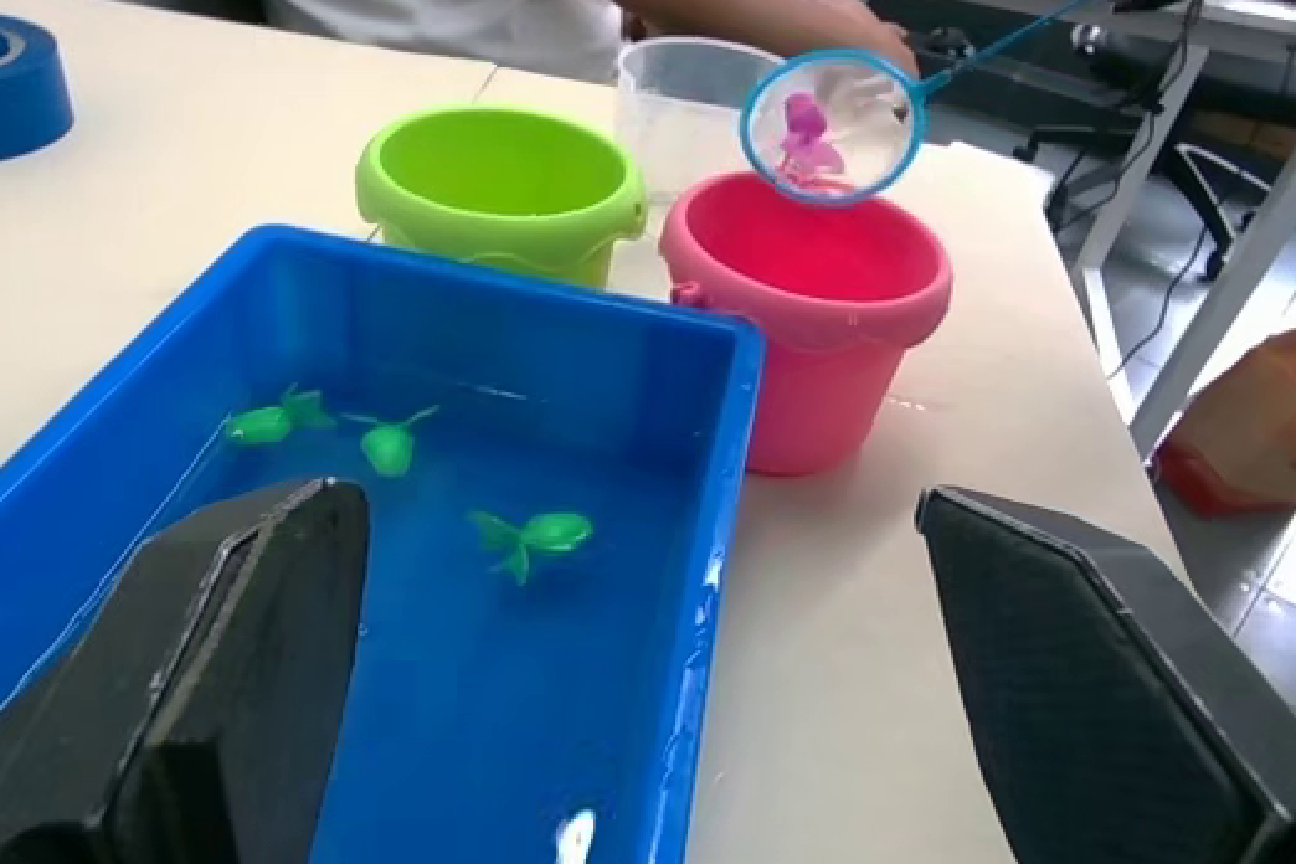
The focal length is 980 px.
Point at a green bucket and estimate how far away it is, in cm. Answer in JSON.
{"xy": [512, 189], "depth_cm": 42.8}
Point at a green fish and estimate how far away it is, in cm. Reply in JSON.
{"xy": [557, 530], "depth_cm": 32.0}
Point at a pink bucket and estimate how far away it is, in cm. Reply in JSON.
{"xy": [840, 326], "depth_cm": 32.2}
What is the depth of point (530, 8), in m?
0.934
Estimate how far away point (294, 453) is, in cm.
34.3
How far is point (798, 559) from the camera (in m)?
0.344
